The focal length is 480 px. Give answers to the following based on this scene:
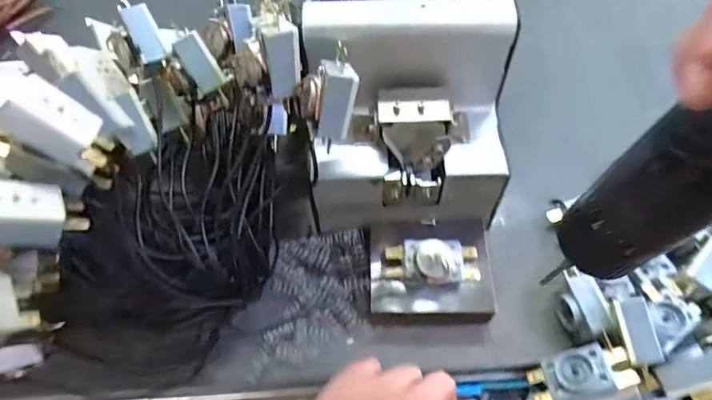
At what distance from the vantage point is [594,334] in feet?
0.980

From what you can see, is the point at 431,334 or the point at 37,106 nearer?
the point at 37,106

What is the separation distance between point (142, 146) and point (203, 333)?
0.124 m

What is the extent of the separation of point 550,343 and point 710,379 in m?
0.089

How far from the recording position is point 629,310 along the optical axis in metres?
0.289

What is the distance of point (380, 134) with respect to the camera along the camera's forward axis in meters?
0.297

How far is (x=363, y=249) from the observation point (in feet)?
1.110

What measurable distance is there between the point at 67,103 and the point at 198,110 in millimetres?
96

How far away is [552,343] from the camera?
0.320 m

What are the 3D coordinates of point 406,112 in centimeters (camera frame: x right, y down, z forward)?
(3.0, -5.3, 29.2)

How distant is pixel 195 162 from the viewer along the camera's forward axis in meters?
0.330

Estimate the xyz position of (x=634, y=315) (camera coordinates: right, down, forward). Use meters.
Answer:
(0.166, 0.069, 0.288)

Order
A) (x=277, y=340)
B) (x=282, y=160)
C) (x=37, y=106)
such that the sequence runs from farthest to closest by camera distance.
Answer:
1. (x=282, y=160)
2. (x=277, y=340)
3. (x=37, y=106)

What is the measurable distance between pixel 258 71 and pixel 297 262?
0.146 meters

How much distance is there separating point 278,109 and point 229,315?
14.1 centimetres

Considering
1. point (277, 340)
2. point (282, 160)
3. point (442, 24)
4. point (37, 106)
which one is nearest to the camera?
point (37, 106)

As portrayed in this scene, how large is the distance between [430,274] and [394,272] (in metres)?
0.027

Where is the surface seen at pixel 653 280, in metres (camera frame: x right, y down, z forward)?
(0.195, 0.053, 0.317)

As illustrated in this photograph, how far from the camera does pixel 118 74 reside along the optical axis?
332 millimetres

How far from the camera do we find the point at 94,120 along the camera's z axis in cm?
25.0

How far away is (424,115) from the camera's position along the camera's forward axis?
29.0 centimetres

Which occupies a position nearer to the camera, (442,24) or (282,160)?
(442,24)

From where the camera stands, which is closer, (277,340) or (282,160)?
(277,340)
